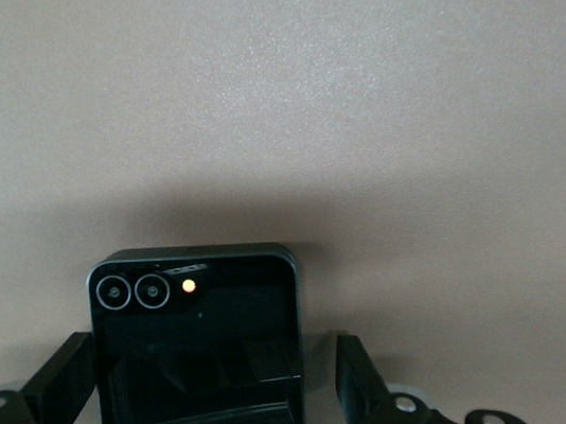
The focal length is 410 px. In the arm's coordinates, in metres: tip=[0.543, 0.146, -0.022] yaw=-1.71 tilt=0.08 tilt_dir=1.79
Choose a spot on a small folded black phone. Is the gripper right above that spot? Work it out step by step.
Small folded black phone: at (198, 343)
Where the gripper would land: (217, 343)
Gap right in the picture ≈ -0.003 m
Gap up in the picture ≈ 0.013 m
Picture right, in the arm's axes = (cos(yaw), sin(yaw)) = (cos(-1.71), sin(-1.71)) = (-0.139, -0.990)
Picture up, in the arm's axes = (-sin(yaw), cos(yaw)) = (0.990, -0.139)
Move = gap right × picture right + gap up × picture up = -0.003 × (-0.139, -0.990) + 0.013 × (0.990, -0.139) = (0.013, 0.001) m
New position = tip + move = (0.543, 0.146) + (0.013, 0.001) = (0.556, 0.147) m
Length of the move = √(0.013² + 0.001²) = 0.013 m
Lined up (within 0.02 m)? 0.013 < 0.02, so yes
